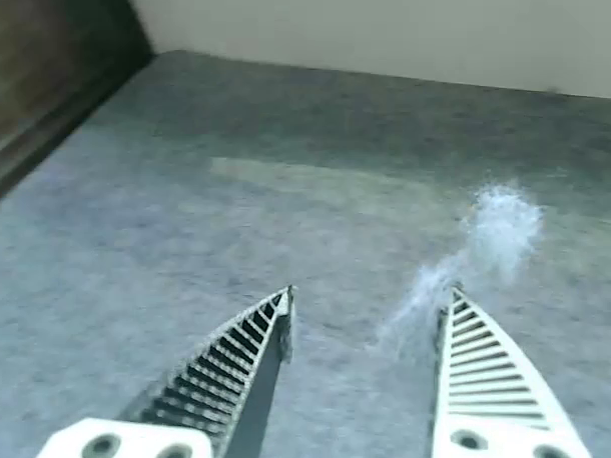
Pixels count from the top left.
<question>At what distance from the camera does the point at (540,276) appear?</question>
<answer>301 mm</answer>
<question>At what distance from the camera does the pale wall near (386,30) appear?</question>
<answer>443 mm</answer>
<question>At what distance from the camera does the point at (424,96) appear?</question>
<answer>443 mm</answer>
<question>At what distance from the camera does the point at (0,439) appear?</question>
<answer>296 mm</answer>
